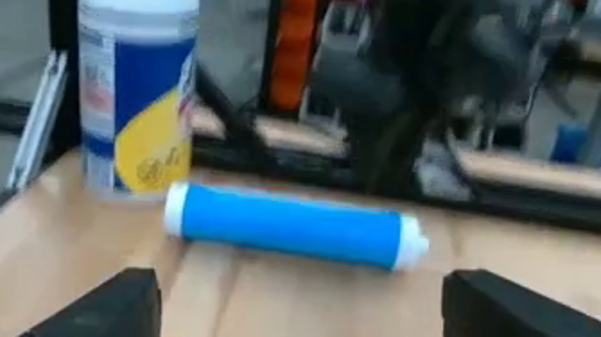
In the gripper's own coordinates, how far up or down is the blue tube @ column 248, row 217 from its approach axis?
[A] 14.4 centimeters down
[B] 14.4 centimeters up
[A] 14.4 centimeters down
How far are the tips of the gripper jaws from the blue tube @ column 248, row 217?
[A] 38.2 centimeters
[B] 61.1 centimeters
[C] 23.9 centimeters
[A] 38.2 centimeters
